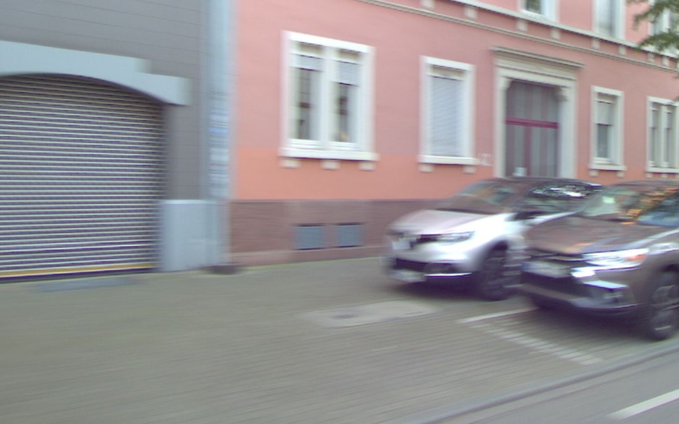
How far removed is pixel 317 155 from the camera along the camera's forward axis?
11801mm

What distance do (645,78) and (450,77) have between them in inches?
285

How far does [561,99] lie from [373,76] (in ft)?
20.1

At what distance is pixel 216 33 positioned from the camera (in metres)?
10.7

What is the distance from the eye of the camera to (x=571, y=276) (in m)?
6.59

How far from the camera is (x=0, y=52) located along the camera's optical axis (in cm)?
916

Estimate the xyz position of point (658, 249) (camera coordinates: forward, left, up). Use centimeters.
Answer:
(622, -314, -36)

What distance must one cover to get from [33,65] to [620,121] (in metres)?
13.8

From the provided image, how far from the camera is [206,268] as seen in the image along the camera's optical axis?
10.6 meters

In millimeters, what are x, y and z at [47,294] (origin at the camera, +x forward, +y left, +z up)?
(8681, 3527, -965)

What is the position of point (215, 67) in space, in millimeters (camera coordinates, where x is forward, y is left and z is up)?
(10732, 1934, 2205)

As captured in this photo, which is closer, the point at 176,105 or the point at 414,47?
the point at 176,105

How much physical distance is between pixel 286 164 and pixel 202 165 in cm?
147

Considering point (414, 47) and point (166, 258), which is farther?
point (414, 47)

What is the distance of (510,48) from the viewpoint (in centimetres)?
1419

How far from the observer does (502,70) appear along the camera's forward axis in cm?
1427

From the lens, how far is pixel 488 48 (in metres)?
14.0

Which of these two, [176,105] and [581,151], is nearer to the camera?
[176,105]

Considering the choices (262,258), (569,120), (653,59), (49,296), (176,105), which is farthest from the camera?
(653,59)

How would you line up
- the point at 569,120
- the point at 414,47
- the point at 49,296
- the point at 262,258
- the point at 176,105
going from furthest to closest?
the point at 569,120
the point at 414,47
the point at 262,258
the point at 176,105
the point at 49,296

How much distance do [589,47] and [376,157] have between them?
284 inches

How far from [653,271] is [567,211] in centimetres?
167

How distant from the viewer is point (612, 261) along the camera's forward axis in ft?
20.5
